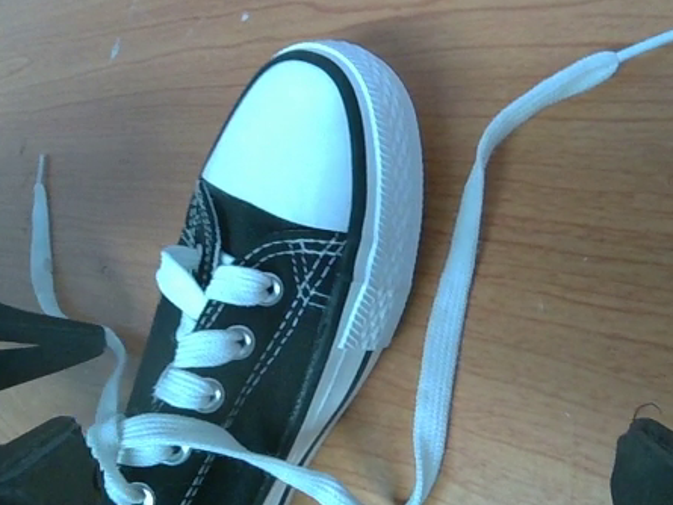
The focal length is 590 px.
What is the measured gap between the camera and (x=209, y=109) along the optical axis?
10.35 inches

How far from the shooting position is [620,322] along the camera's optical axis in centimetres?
14.9

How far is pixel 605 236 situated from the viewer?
0.507 feet

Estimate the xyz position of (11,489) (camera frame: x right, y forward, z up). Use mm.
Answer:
(-39, 72, -29)

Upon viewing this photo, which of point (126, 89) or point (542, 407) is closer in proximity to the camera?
point (542, 407)

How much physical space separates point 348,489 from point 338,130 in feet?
0.365

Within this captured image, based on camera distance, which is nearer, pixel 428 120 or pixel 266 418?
pixel 266 418

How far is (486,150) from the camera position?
174mm

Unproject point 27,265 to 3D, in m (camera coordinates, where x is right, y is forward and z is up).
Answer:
(-0.174, 0.335, -0.007)

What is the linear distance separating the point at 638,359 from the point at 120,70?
0.923 ft

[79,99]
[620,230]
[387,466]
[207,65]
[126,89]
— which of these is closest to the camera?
[620,230]

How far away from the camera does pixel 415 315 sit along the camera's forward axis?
0.185 metres

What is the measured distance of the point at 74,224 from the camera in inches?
12.32

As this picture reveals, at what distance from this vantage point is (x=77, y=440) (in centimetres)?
8.8

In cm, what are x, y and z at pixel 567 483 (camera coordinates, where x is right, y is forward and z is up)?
(5.9, 15.1, -5.9)

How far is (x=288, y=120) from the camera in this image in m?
0.172

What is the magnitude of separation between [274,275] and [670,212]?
105 millimetres

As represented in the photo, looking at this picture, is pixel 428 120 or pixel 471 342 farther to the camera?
pixel 428 120

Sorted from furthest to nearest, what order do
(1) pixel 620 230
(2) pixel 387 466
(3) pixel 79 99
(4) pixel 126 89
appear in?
(3) pixel 79 99, (4) pixel 126 89, (2) pixel 387 466, (1) pixel 620 230

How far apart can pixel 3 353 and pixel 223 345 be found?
145mm

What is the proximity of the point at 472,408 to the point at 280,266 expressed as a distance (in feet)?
0.223

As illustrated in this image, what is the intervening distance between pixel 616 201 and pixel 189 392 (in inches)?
4.89

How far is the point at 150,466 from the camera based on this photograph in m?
0.161
